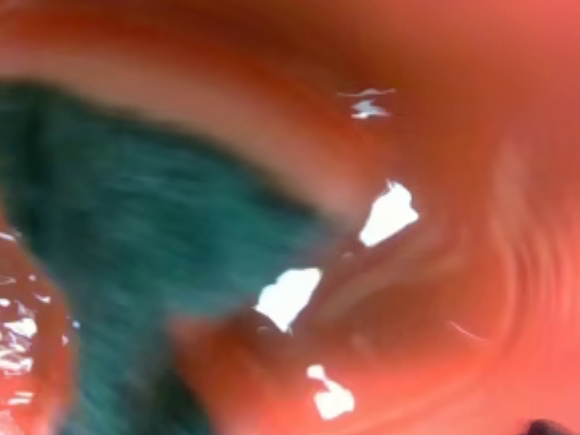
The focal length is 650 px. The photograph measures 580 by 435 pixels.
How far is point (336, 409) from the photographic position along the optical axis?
0.453 feet

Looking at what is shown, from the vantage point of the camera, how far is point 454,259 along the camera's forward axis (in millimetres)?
117

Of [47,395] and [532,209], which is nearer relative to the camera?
[532,209]

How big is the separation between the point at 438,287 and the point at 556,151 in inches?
1.21

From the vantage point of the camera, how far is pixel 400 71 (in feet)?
0.321

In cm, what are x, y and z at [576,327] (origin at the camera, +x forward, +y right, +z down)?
(12.6, 5.2, 2.0)

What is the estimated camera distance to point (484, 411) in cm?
13.8

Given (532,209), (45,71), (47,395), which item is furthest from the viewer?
(47,395)

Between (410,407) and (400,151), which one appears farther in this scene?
(410,407)

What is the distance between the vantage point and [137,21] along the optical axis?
3.59 inches

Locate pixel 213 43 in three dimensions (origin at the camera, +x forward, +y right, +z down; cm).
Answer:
(9.4, -1.1, -2.5)

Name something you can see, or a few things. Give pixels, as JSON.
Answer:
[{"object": "sponge", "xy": [129, 317]}]

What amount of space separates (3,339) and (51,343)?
1.0 centimetres

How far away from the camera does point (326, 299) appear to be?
121mm

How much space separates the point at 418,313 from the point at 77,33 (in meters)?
0.077

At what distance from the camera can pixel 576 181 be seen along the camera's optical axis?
10.8cm

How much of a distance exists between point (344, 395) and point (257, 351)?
22 mm

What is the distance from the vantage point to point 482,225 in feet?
0.370
